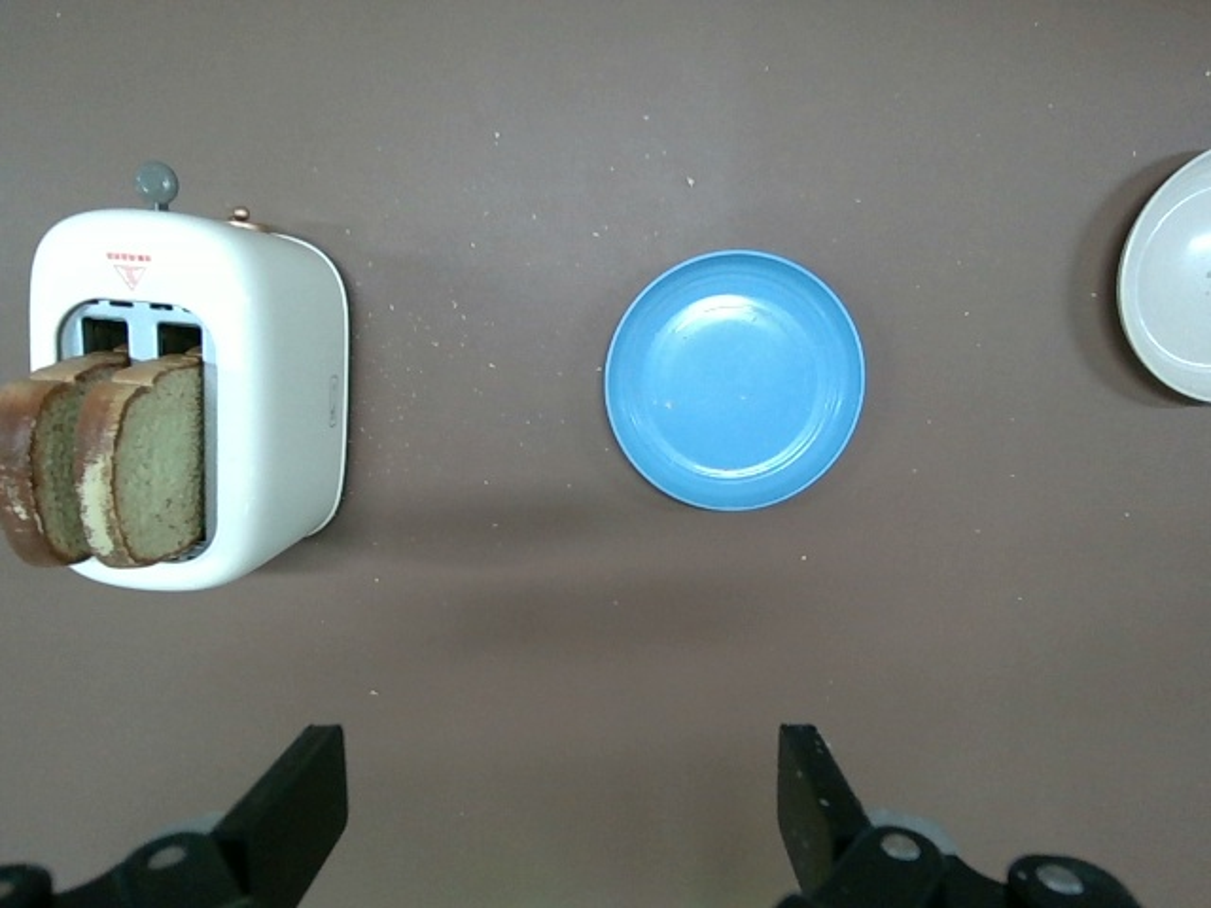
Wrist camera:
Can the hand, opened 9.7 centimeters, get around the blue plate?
No

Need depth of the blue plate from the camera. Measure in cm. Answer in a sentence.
The blue plate sits about 57.2 centimeters away.

